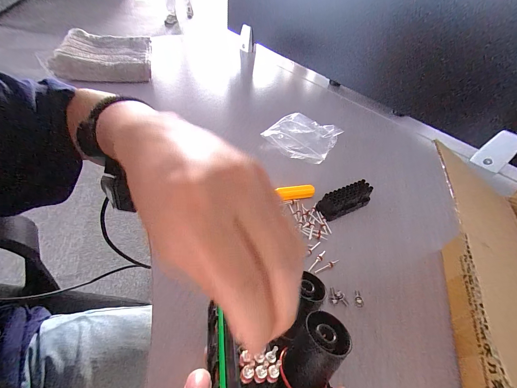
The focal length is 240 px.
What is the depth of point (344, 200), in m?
0.287
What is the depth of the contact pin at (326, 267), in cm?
24.9
